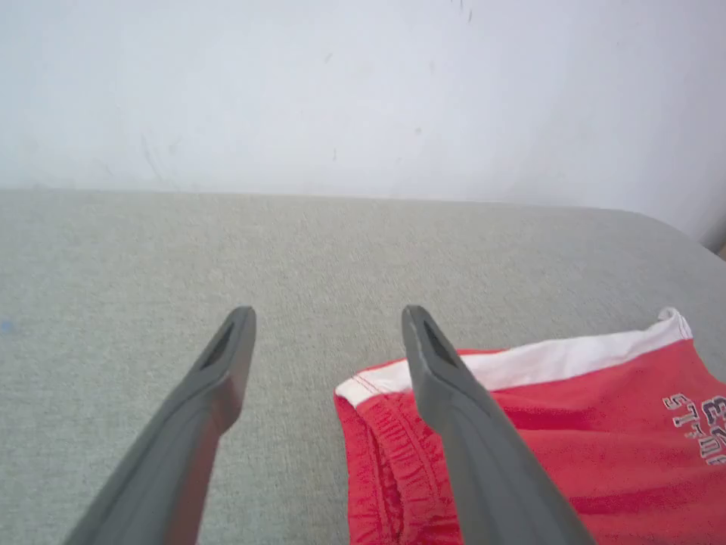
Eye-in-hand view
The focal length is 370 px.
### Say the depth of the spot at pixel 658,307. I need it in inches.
15.4 in

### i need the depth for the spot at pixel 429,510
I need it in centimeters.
16.2 cm

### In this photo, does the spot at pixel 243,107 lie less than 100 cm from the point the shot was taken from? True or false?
true

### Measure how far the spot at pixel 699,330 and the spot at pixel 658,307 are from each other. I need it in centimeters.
4.3 cm

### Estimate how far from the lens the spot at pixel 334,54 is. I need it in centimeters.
49.6 cm

